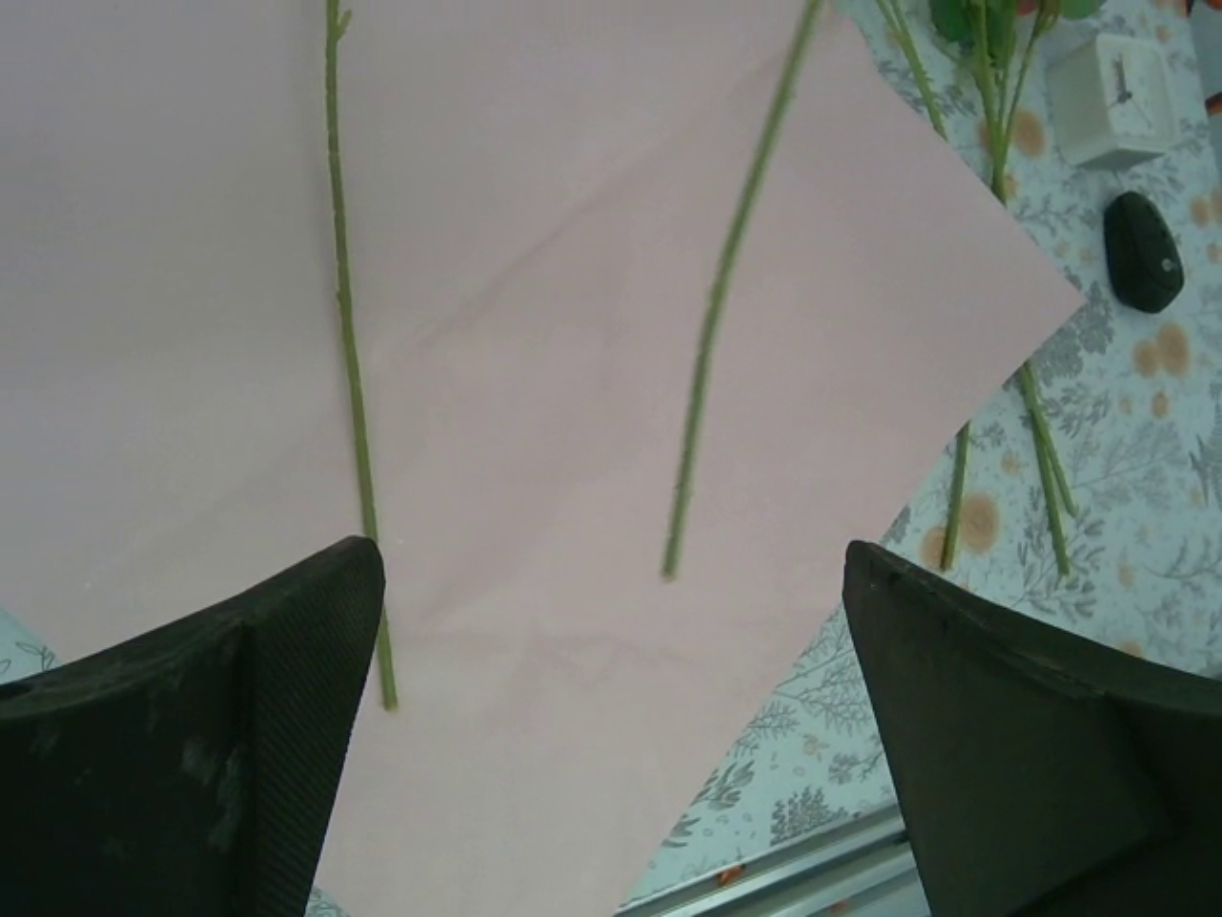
[request] Quick one: is the black computer mouse under 10 centimeters wide? Reply YES or NO.
[reply] YES
[request] whats closer to the camera the black computer mouse or the paper
[reply] The paper, it seems.
[request] how big is the black computer mouse lengthwise
Round it.
[reply] 9 centimeters or so.
